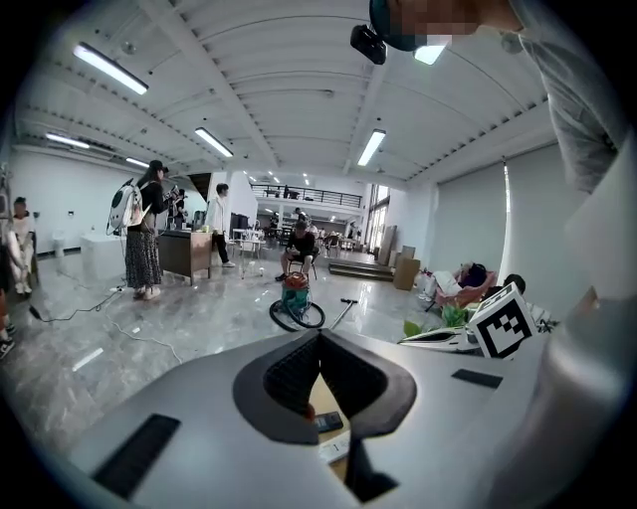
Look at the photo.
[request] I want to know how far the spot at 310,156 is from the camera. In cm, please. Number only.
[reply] 343.7
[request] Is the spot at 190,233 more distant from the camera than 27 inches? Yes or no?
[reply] Yes
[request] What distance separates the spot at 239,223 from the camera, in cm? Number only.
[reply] 495.0
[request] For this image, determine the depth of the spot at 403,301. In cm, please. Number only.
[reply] 241.8
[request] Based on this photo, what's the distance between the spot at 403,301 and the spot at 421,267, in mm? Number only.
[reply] 1281
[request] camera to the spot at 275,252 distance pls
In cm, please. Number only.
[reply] 443.3
